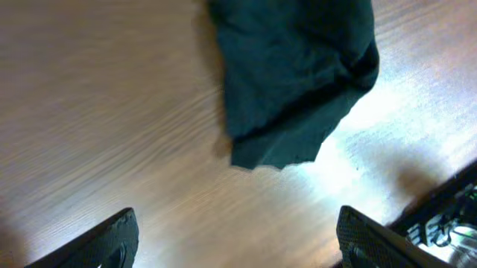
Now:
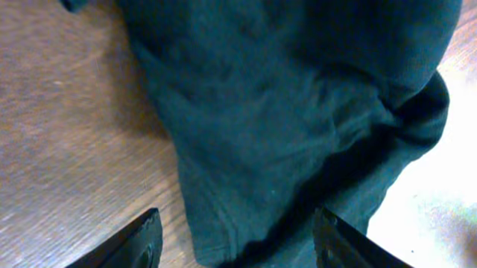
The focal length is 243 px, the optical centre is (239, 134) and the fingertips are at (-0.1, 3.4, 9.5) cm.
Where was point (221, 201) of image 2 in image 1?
[242, 103]
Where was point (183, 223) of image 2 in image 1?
[222, 112]
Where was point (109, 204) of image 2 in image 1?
[188, 95]
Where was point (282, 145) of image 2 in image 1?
[279, 79]
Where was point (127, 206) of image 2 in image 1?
[195, 97]
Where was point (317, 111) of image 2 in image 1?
[301, 62]
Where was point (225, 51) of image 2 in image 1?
[255, 22]
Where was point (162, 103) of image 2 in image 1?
[223, 45]
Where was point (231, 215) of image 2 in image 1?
[247, 110]
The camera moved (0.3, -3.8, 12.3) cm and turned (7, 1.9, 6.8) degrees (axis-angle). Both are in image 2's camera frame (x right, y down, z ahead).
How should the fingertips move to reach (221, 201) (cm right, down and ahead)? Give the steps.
Match in image 1: (242, 103)
Lens distortion: small
Without the rotation = (242, 103) rotated by (-7, -1.9, -6.8) degrees = (232, 133)
Parallax in y = 133 - 201 = -68 px
Pixels from centre = 133 - 134 = -1 px
Depth = (focal length * move down - pixels from centre * move ahead) / parallax = (243 * (-3.8) - (-1) * 12.3) / (-68) = (-923.4 - (-12.3)) / (-68) = -911.1 / (-68) = 13.4 cm
Right of the camera = (x - centre x) * depth / focal length = (221 - 239) * 13.4 / 243 = -1.0 cm
Down from the camera = (y - centre y) * depth / focal length = (201 - 134) * 13.4 / 243 = 3.7 cm
Offset = (right, down, depth) - fingertips = (-1.0, 3.7, 13.4) - (-0.1, 3.4, 9.5) = (-0.9, 0.3, 3.9) cm
Between the fingers? no
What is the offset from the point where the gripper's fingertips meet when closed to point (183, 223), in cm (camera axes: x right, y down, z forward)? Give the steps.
Match in image 1: (222, 112)
Lens distortion: small
Without the rotation = (222, 112) rotated by (-7, -1.9, -6.8) degrees = (213, 144)
Parallax in y = 144 - 223 = -79 px
Pixels from centre = 144 - 134 = 10 px
Depth = (focal length * move down - pixels from centre * move ahead) / parallax = (243 * (-3.8) - 10 * 12.3) / (-79) = (-923.4 - 123) / (-79) = -1046.4 / (-79) = 13.2 cm
Right of the camera = (x - centre x) * depth / focal length = (183 - 239) * 13.2 / 243 = -3.0 cm
Down from the camera = (y - centre y) * depth / focal length = (223 - 134) * 13.2 / 243 = 4.8 cm
Offset = (right, down, depth) - fingertips = (-3.0, 4.8, 13.2) - (-0.1, 3.4, 9.5) = (-2.9, 1.4, 3.7) cm
Between the fingers? no
